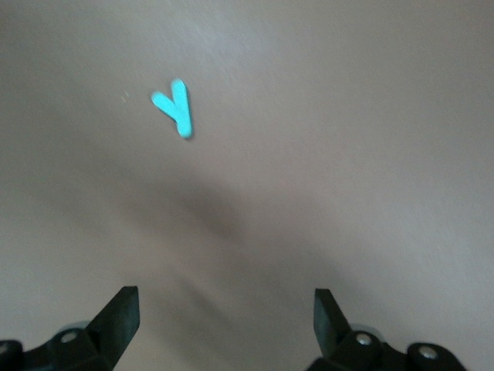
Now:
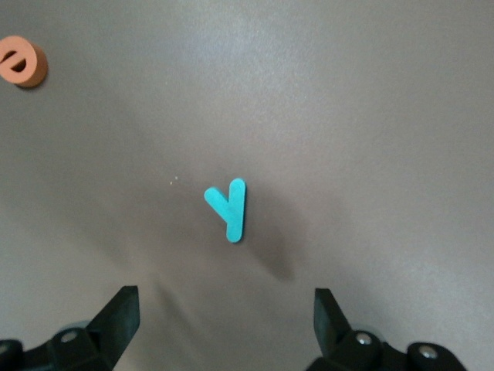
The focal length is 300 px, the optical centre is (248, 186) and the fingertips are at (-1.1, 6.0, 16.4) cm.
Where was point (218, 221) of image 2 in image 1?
[168, 121]
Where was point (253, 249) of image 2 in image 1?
[204, 141]
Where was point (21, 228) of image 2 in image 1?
out of view
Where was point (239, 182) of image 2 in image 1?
[179, 81]
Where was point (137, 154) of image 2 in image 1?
[86, 79]
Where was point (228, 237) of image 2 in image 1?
[180, 133]
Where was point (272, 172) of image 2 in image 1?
[206, 69]
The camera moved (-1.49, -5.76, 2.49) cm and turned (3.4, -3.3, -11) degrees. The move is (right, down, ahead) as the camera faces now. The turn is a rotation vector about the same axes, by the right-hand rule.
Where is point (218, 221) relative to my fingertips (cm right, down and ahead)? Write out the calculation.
In image 1: (168, 121)
Lens distortion: small
Corrected for the turn = (168, 121) rotated by (-3.4, 3.3, 11) degrees = (199, 128)
Shift in y = 128 - 221 = -93 px
Pixels from centre = 128 - 186 = -58 px
Depth = (focal length * move down - pixels from centre * move ahead) / shift = (300 * (-5.76) - (-58) * 2.49) / (-93) = (-1728 - (-144.42)) / (-93) = -1583.58 / (-93) = 17.0 cm
Right of the camera = (x - centre x) * depth / focal length = (218 - 248) * 17.0 / 300 = -1.7 cm
Down from the camera = (y - centre y) * depth / focal length = (221 - 186) * 17.0 / 300 = 2.0 cm
From the fingertips = (right, down, depth) - fingertips = (-1.7, 2.0, 17.0) - (-1.1, 6.0, 16.4) = (-0.6, -4.0, 0.6) cm
Is that point where the fingertips would close? no
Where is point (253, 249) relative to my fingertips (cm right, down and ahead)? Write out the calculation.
In image 1: (204, 141)
Lens distortion: small
Corrected for the turn = (204, 141) rotated by (-3.4, 3.3, 11) degrees = (229, 153)
Shift in y = 153 - 249 = -96 px
Pixels from centre = 153 - 186 = -33 px
Depth = (focal length * move down - pixels from centre * move ahead) / shift = (300 * (-5.76) - (-33) * 2.49) / (-96) = (-1728 - (-82.17)) / (-96) = -1645.83 / (-96) = 17.1 cm
Right of the camera = (x - centre x) * depth / focal length = (253 - 248) * 17.1 / 300 = 0.3 cm
Down from the camera = (y - centre y) * depth / focal length = (249 - 186) * 17.1 / 300 = 3.6 cm
From the fingertips = (right, down, depth) - fingertips = (0.3, 3.6, 17.1) - (-1.1, 6.0, 16.4) = (1.4, -2.4, 0.7) cm
Is that point where the fingertips would close? no
